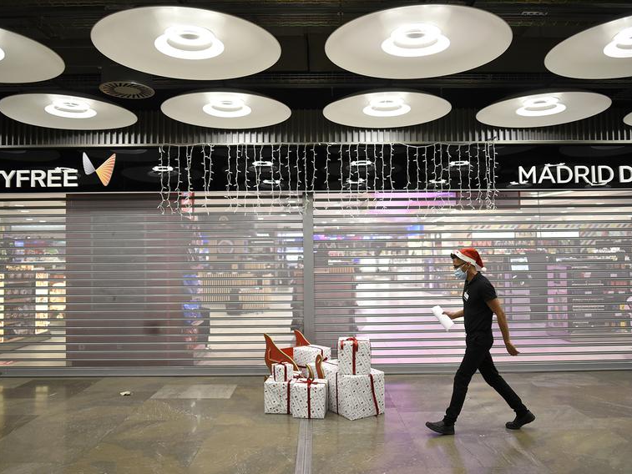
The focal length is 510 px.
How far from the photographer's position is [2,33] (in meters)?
3.35

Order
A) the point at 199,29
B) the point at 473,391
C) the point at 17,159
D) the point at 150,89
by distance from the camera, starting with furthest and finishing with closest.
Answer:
the point at 17,159, the point at 473,391, the point at 150,89, the point at 199,29

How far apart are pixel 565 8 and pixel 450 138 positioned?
228 cm

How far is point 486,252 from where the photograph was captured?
7.12 m

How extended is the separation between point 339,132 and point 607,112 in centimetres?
362

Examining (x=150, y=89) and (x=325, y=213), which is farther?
(x=325, y=213)

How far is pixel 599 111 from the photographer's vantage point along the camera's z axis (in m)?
5.12

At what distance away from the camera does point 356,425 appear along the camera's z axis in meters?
4.76

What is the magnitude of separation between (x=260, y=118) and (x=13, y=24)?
2.69 metres

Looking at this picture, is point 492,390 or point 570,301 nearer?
point 492,390

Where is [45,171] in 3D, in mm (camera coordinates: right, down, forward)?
(-3635, -881, 6969)

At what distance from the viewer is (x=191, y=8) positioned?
303 centimetres

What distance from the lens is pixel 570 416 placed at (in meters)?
4.92

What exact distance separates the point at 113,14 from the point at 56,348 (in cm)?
548

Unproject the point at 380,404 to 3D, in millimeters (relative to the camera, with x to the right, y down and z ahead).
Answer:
(634, 1648, 5058)

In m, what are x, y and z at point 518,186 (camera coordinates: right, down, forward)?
(2.74, -0.68, 6.91)

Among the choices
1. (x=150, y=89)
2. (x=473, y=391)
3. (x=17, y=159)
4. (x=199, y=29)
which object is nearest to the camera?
(x=199, y=29)

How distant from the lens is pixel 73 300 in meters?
7.13

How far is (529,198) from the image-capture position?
280 inches

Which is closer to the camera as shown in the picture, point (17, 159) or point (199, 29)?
point (199, 29)

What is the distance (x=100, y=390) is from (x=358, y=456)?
3702 millimetres

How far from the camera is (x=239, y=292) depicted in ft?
23.3

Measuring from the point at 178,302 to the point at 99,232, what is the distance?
1474mm
